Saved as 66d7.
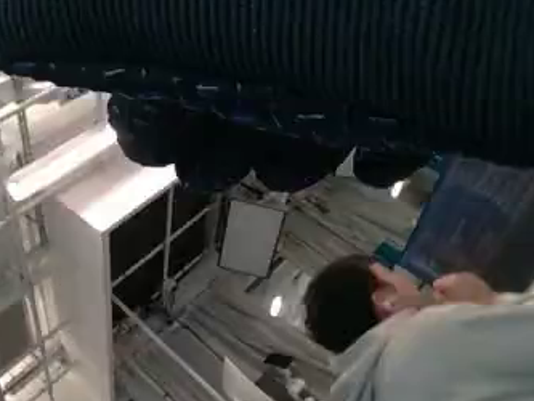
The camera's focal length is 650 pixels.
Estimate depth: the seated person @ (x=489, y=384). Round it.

Roughly 38 inches

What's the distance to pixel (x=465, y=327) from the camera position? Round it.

Roughly 38 inches

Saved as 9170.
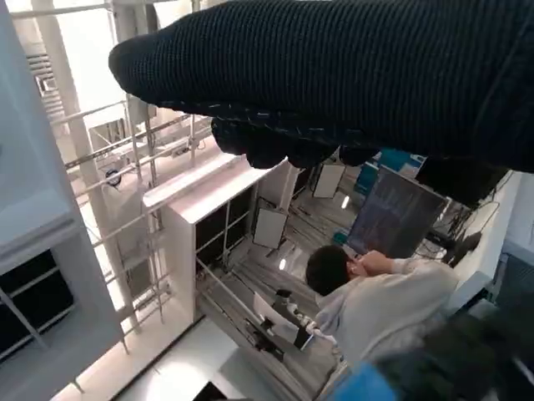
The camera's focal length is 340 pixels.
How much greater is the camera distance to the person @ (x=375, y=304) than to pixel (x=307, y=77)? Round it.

Roughly 40 inches

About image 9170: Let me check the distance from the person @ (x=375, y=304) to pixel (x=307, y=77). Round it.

Roughly 44 inches

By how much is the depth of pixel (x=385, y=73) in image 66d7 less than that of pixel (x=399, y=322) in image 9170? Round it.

38 inches

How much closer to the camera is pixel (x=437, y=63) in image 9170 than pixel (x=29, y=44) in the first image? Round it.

1 inch

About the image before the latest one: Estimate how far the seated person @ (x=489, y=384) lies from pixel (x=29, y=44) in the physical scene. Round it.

Roughly 39 inches

